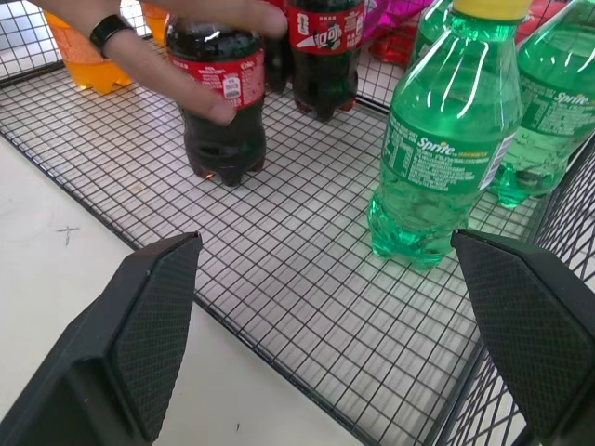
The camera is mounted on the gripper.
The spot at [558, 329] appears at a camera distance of 0.064 m.
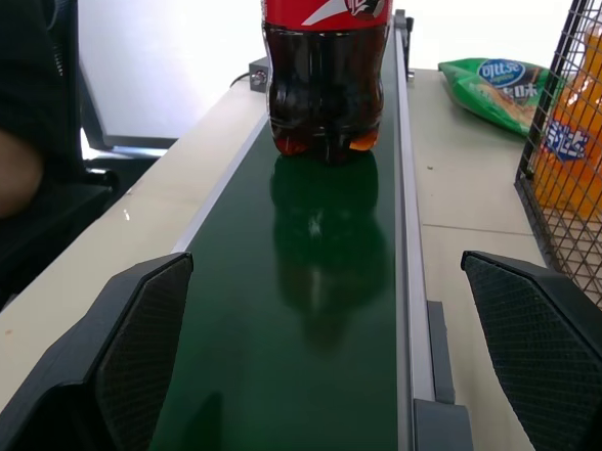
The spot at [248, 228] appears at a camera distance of 0.168 m.
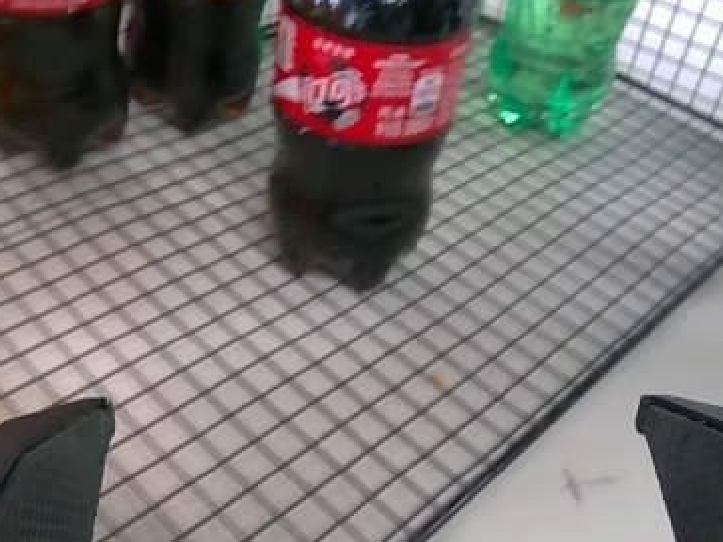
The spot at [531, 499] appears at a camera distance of 0.237 m.
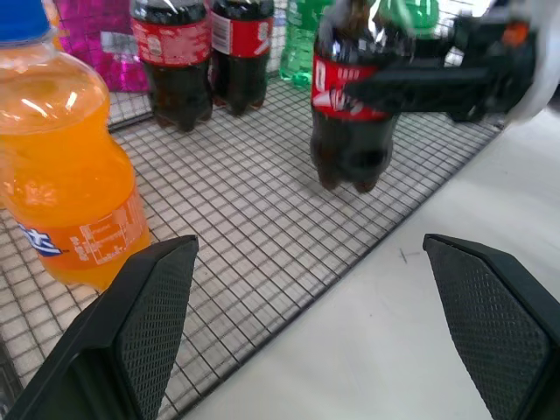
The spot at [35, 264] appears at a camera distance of 0.223 m.
